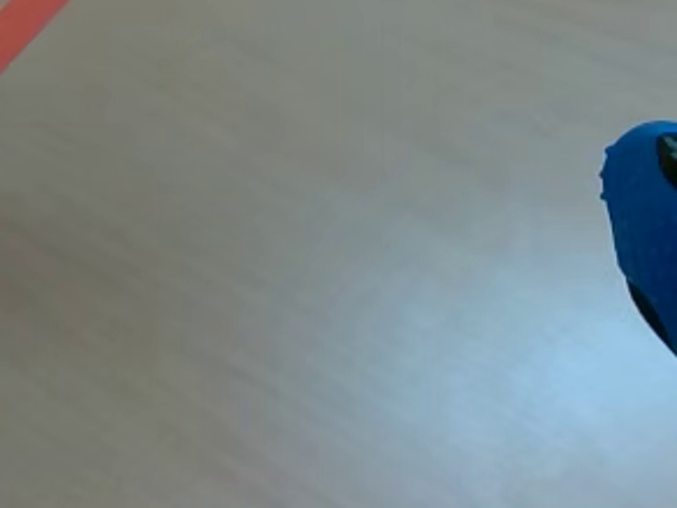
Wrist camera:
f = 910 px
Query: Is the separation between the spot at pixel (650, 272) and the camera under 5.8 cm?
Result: nope
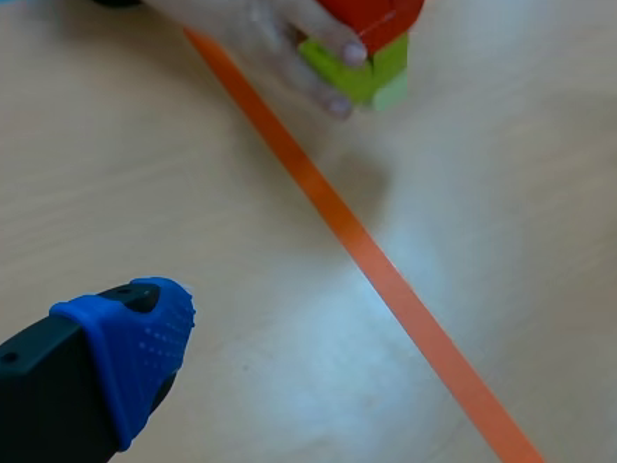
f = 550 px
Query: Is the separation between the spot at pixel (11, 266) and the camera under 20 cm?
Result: nope
